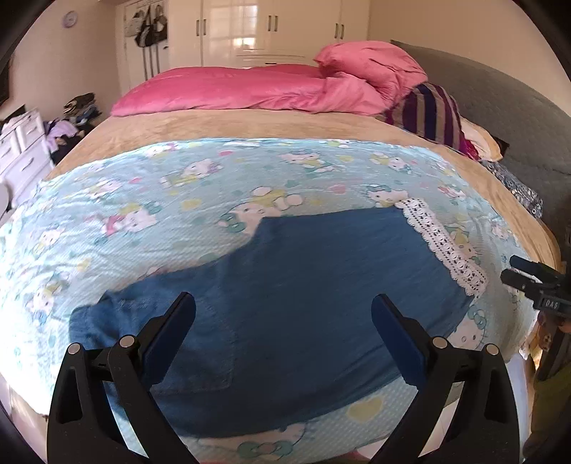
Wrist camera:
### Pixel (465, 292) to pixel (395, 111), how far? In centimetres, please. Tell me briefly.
The actual distance between pixel (465, 292) and pixel (395, 111) is close to 89.1 cm.

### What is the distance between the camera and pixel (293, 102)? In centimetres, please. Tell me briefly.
Along the camera's viewing axis, pixel (293, 102) is 73.5 cm out.

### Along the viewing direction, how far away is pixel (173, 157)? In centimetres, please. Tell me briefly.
The z-distance from the camera to pixel (173, 157) is 44.8 cm.

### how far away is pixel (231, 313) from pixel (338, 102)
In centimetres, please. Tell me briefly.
The estimated distance from pixel (231, 313) to pixel (338, 102) is 84.2 cm.

